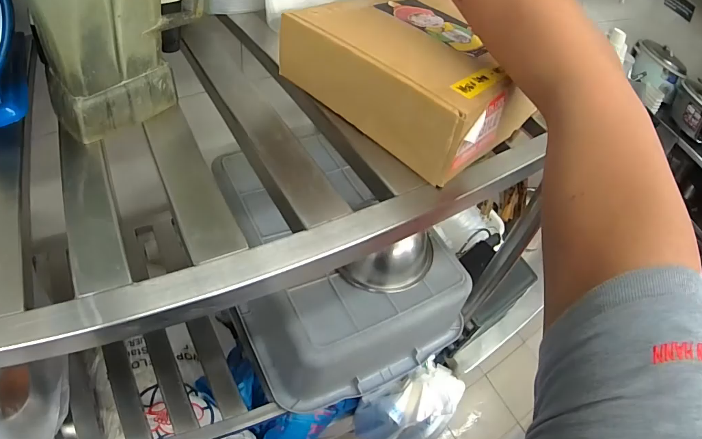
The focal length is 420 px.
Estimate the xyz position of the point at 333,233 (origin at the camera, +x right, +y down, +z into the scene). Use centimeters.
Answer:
(-1.2, 1.0, 29.2)

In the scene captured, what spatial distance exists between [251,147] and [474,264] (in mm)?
663

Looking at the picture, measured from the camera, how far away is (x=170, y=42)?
1.349 ft

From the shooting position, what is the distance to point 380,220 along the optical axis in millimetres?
309

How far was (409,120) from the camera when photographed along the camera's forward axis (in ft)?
1.047

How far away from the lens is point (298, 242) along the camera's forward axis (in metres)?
0.281

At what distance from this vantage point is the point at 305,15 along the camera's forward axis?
1.177 ft

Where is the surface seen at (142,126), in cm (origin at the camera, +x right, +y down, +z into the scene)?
(-18.2, -8.0, 33.2)

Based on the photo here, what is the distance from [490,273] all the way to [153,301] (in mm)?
618

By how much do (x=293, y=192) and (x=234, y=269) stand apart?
0.081m

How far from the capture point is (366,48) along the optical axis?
1.077ft

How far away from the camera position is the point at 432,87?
30.4cm

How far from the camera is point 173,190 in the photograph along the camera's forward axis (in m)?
0.291

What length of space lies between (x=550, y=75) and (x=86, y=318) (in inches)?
13.07

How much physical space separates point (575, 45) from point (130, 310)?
1.074 ft

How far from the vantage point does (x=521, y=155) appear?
1.313 feet

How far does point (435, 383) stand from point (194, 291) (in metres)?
0.771

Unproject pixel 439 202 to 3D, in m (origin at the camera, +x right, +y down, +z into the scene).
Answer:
(0.073, -0.012, 0.339)
